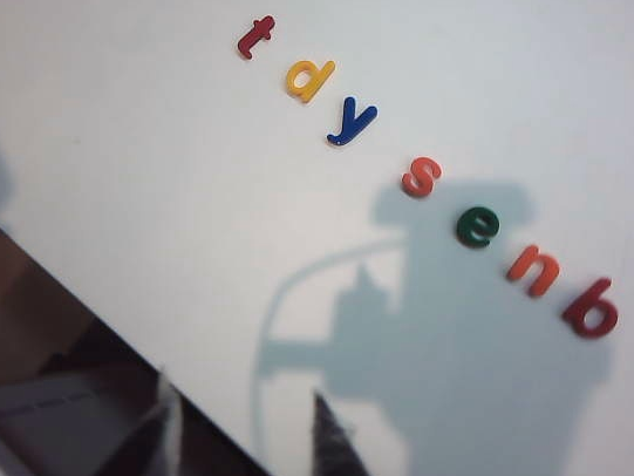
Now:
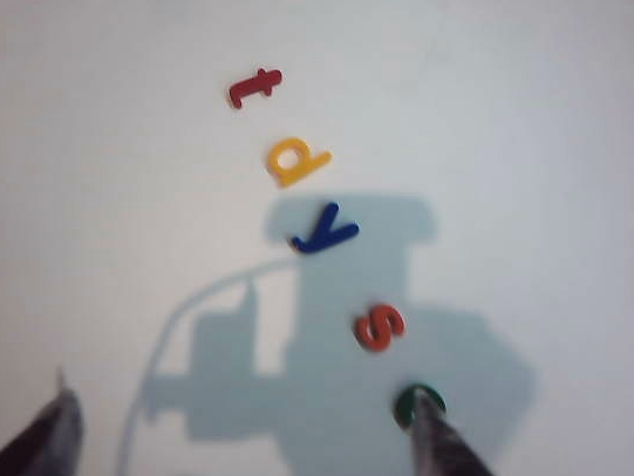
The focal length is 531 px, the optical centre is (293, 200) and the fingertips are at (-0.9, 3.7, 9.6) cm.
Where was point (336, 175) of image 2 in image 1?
[344, 77]
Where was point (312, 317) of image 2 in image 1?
[364, 190]
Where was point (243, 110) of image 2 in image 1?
[253, 58]
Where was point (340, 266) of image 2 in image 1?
[373, 144]
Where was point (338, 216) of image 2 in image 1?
[357, 106]
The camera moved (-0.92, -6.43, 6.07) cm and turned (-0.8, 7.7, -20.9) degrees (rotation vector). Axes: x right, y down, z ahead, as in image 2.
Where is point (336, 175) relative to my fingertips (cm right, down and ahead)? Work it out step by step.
Match in image 1: (344, 77)
Lens distortion: small
Without the rotation = (344, 77) rotated by (0.8, -7.7, 20.9) degrees = (316, 84)
Disparity in y = 84 - 175 = -91 px
Pixels from centre = 84 - 200 = -116 px
Depth = (focal length · move down - pixels from centre · move ahead) / disparity = (531 · (-6.43) - (-116) · 6.07) / (-91) = (-3414.33 - (-704.12)) / (-91) = -2710.21 / (-91) = 29.8 cm
Right of the camera = (x - centre x) · depth / focal length = (336 - 293) · 29.8 / 531 = 2.4 cm
Down from the camera = (y - centre y) · depth / focal length = (175 - 200) · 29.8 / 531 = -1.4 cm
From the fingertips = (right, down, depth) - fingertips = (2.4, -1.4, 29.8) - (-0.9, 3.7, 9.6) = (3.3, -5.1, 20.2) cm
Would closing now pinch that exact spot? no
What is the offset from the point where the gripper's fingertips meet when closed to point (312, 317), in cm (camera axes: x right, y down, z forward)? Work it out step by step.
Match in image 1: (364, 190)
Lens distortion: small
Without the rotation = (364, 190) rotated by (0.8, -7.7, 20.9) degrees = (294, 196)
Disparity in y = 196 - 317 = -121 px
Pixels from centre = 196 - 200 = -4 px
Depth = (focal length · move down - pixels from centre · move ahead) / disparity = (531 · (-6.43) - (-4) · 6.07) / (-121) = (-3414.33 - (-24.28)) / (-121) = -3390.05 / (-121) = 28.0 cm
Right of the camera = (x - centre x) · depth / focal length = (312 - 293) · 28.0 / 531 = 1.0 cm
Down from the camera = (y - centre y) · depth / focal length = (317 - 200) · 28.0 / 531 = 6.2 cm
From the fingertips = (right, down, depth) - fingertips = (1.0, 6.2, 28.0) - (-0.9, 3.7, 9.6) = (1.9, 2.5, 18.4) cm
Would closing now pinch that exact spot? no
